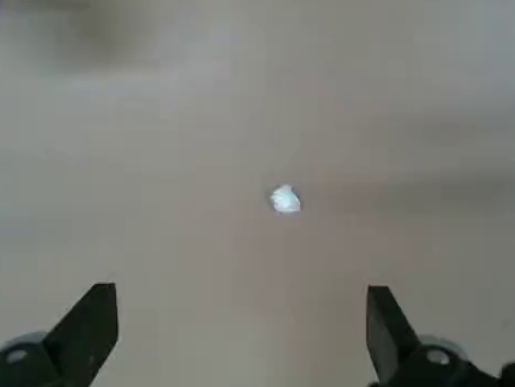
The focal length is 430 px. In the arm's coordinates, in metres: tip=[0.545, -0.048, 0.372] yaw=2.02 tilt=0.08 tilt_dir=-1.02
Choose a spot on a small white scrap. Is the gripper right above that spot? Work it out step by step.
Small white scrap: at (285, 202)
Going straight down, the gripper lands at: (288, 155)
Gap right in the picture ≈ -0.003 m
Gap up in the picture ≈ -0.057 m
Picture right, in the arm's axes = (cos(yaw), sin(yaw)) = (cos(2.02), sin(2.02)) = (-0.434, 0.901)
Picture up, in the arm's axes = (-sin(yaw), cos(yaw)) = (-0.901, -0.434)
Move = gap right × picture right + gap up × picture up = -0.003 × (-0.434, 0.901) + (-0.057) × (-0.901, -0.434) = (0.053, 0.022) m
Target = tip + move = (0.545, -0.048) + (0.053, 0.022) = (0.598, -0.026) m
Distance to move = √(0.053² + 0.022²) = 0.057 m
Lined up (within 0.02 m)? 0.057 ≥ 0.02, so no
